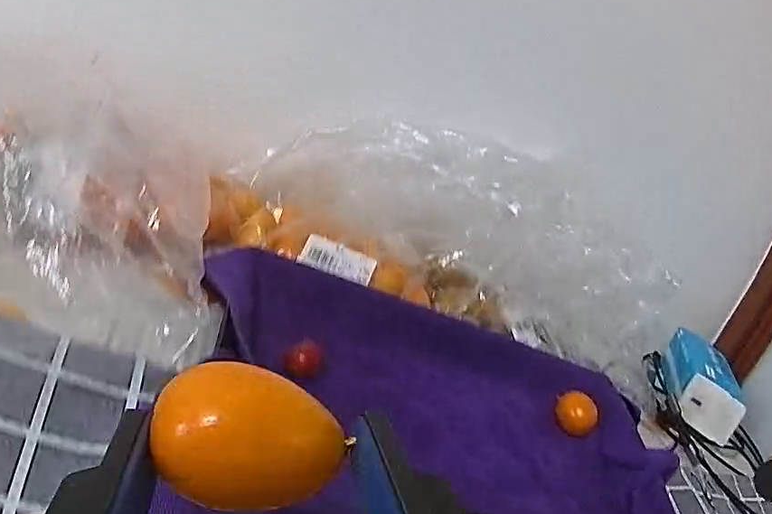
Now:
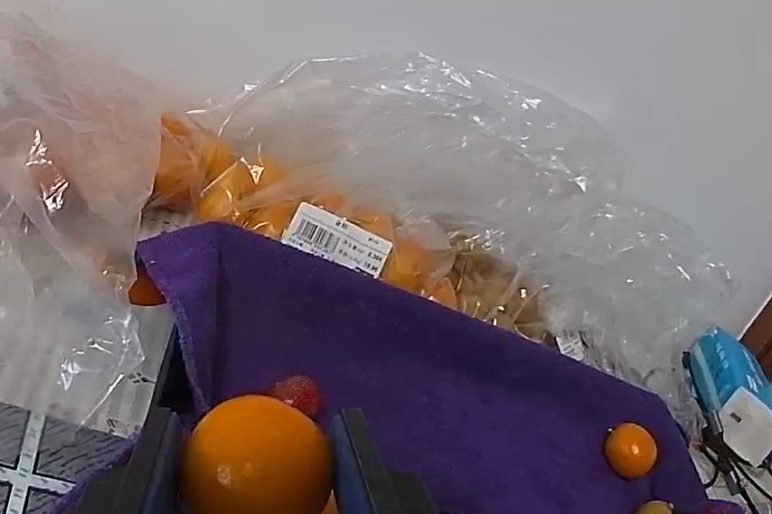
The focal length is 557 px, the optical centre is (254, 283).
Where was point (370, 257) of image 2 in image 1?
[360, 271]
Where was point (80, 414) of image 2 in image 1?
[167, 361]
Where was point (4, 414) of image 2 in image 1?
[120, 358]
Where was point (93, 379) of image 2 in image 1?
[173, 341]
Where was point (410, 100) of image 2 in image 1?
[388, 157]
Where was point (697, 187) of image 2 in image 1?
[649, 208]
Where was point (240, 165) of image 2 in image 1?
[265, 209]
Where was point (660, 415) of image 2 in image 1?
[601, 386]
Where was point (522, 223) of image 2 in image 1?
[485, 245]
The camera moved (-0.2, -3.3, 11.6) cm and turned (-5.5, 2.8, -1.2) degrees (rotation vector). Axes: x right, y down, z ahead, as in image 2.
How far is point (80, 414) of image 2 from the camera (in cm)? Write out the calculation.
Match in image 1: (167, 361)
Lens distortion: too large to triangulate
Estimated depth ≈ 18.5 cm
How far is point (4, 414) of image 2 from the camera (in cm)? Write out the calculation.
Match in image 1: (120, 358)
Lens distortion: too large to triangulate
Estimated depth ≈ 17.3 cm
